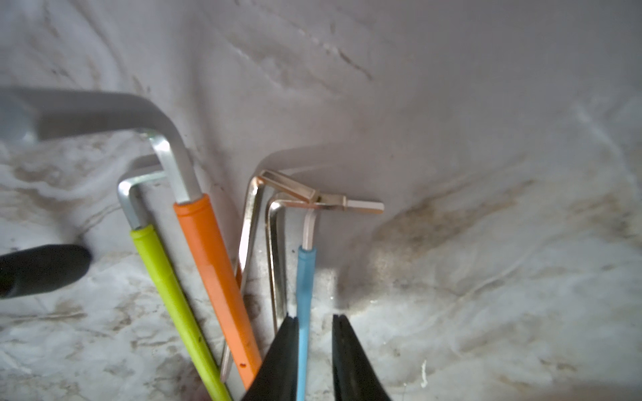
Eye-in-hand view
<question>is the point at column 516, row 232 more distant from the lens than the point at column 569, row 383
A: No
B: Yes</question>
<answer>A</answer>
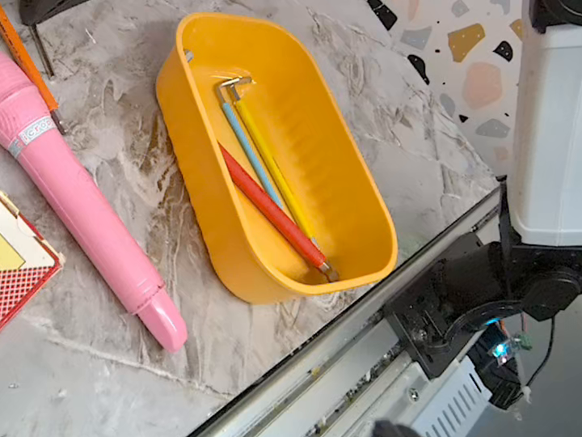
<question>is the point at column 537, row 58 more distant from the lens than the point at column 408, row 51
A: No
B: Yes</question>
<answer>A</answer>
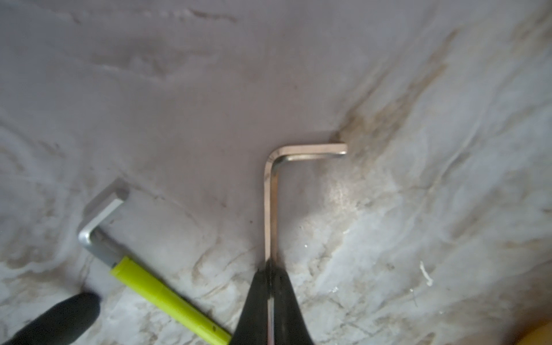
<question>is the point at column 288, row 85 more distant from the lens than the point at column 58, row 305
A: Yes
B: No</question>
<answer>B</answer>
